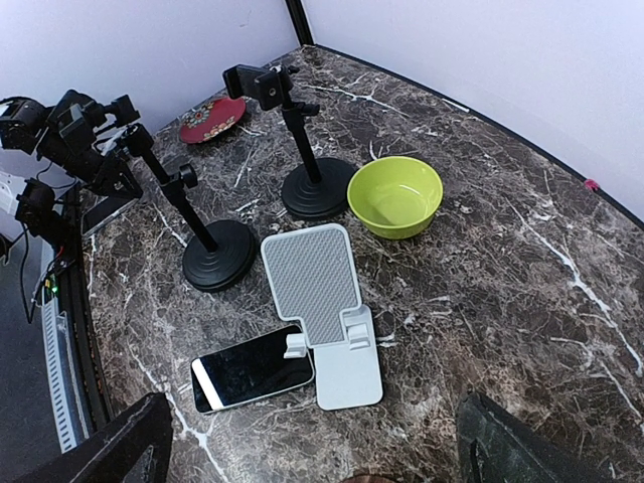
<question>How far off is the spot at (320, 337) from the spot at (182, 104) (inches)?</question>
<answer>The distance is about 30.0 inches.</answer>
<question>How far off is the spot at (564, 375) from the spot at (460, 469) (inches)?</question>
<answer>The distance is about 5.6 inches.</answer>
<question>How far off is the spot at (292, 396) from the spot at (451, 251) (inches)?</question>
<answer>The distance is about 9.6 inches.</answer>
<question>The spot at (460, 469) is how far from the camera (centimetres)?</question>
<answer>25.4 centimetres.</answer>
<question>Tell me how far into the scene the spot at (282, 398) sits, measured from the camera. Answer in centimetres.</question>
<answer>That's 34.0 centimetres.</answer>
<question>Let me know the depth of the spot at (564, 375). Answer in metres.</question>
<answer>I'd estimate 0.269 metres.</answer>
